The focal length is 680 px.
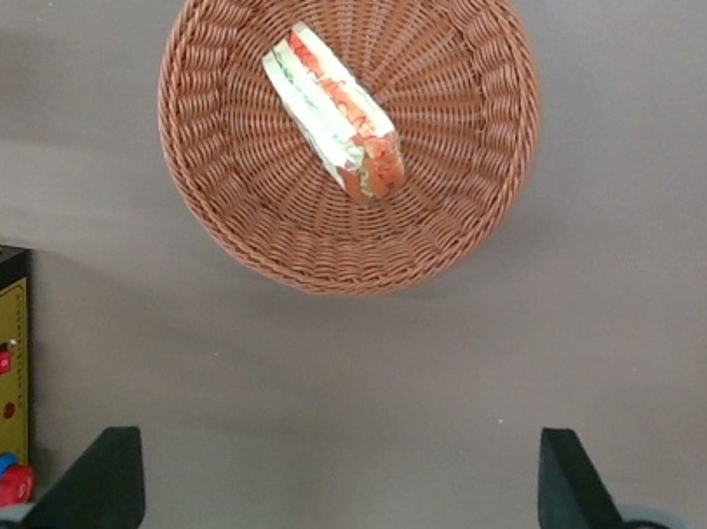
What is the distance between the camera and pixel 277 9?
1.765 ft

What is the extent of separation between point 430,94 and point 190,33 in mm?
194

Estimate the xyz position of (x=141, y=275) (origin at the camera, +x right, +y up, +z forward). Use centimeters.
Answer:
(-18.9, -0.9, 62.2)

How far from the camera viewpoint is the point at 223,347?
2.085 feet

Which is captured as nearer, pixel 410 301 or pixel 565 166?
pixel 565 166

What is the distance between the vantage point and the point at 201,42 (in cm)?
52.2

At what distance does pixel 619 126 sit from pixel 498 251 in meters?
0.148

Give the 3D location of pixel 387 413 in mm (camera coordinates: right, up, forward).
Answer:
(33, -139, 642)

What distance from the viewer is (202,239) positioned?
608 mm

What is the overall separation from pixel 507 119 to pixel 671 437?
1.141 feet

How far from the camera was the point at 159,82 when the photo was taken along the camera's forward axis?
20.43 inches

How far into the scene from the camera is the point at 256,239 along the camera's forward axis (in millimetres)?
563

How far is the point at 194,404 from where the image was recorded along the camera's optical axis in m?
0.654

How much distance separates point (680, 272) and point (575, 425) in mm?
172

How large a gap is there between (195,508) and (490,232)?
15.86 inches

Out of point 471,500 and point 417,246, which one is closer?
point 417,246

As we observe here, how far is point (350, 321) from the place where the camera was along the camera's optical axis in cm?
61.9

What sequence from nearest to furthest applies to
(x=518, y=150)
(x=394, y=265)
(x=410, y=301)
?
(x=518, y=150) < (x=394, y=265) < (x=410, y=301)

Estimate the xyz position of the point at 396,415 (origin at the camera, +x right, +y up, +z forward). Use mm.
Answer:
(41, -140, 642)

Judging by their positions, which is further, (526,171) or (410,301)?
(410,301)

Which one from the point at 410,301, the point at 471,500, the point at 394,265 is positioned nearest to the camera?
the point at 394,265

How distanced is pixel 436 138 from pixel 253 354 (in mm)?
259

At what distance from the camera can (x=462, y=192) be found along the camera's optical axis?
0.560 m
